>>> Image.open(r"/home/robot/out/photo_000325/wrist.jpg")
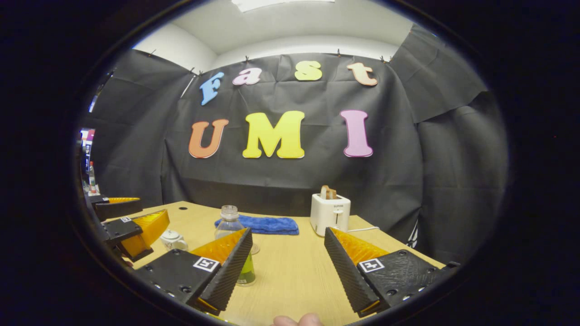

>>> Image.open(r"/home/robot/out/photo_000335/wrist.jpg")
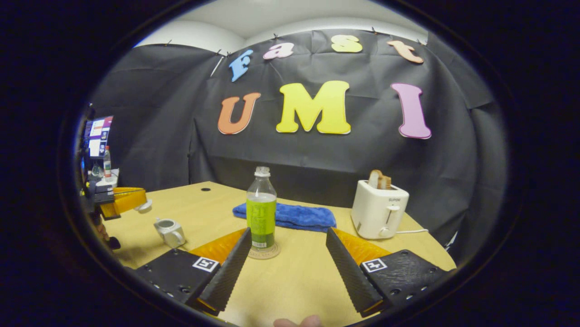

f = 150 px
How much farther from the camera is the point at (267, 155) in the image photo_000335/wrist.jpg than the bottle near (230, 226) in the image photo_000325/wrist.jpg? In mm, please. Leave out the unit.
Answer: 525
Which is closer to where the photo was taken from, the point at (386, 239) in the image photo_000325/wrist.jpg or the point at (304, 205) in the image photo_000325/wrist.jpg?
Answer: point at (386, 239) in the image photo_000325/wrist.jpg
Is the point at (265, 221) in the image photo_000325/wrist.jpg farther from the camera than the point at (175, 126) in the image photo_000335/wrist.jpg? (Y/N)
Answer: N
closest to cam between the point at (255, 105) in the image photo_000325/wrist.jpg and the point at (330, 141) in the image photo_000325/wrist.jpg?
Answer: point at (330, 141) in the image photo_000325/wrist.jpg
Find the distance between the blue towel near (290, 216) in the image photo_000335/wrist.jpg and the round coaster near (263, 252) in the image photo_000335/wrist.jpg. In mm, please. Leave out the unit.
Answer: 183
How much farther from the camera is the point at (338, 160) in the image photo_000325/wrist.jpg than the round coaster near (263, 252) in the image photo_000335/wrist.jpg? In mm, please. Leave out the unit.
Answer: 426
